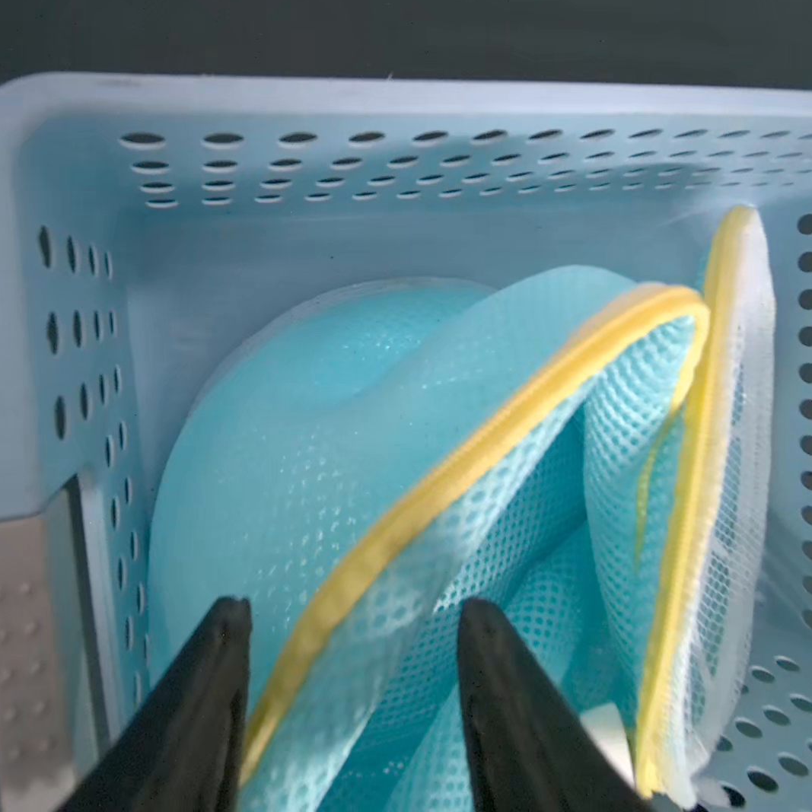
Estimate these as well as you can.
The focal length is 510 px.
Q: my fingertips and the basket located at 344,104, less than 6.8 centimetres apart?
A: no
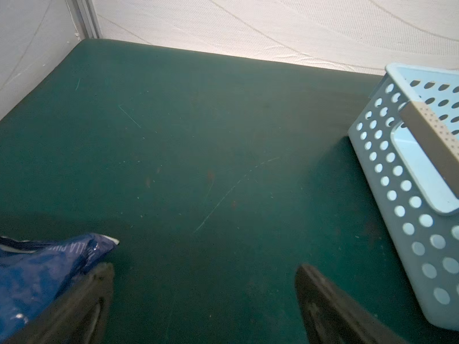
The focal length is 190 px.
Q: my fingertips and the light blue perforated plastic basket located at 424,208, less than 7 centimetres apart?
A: no
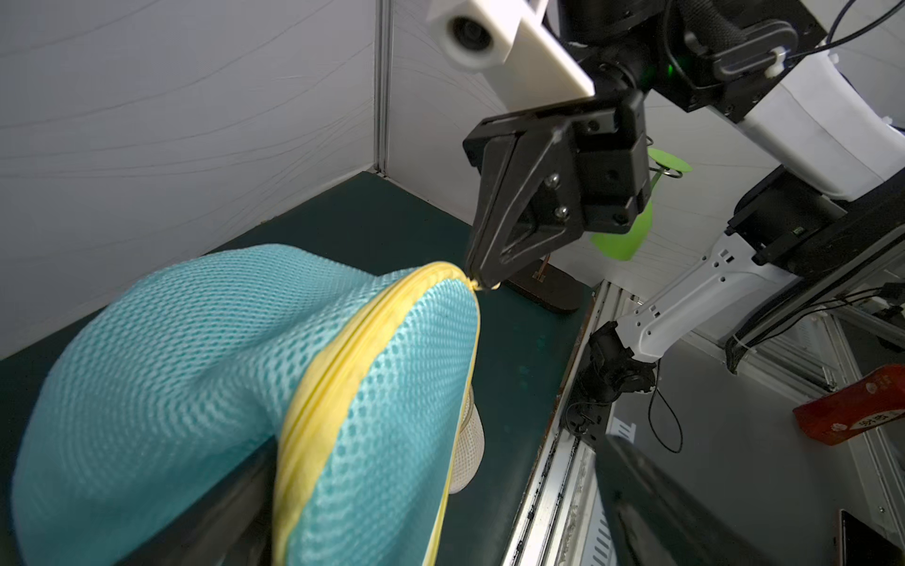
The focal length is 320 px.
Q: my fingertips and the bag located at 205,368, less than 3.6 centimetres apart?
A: no
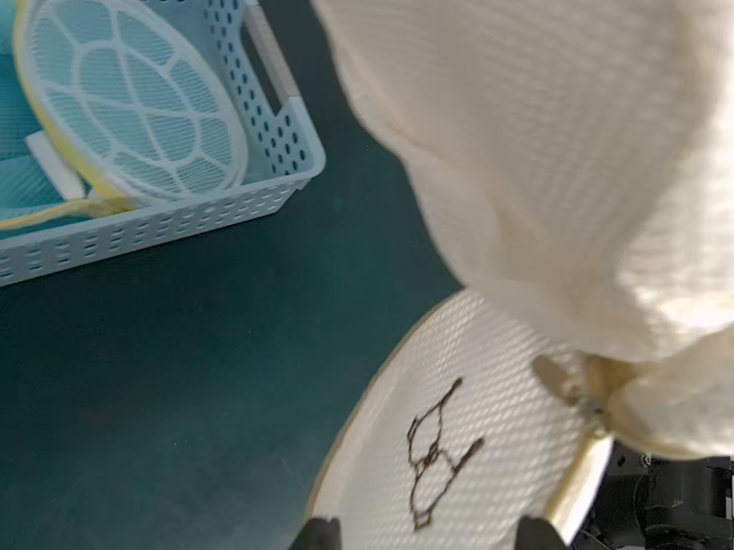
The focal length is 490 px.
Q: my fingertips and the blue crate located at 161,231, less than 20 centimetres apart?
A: no
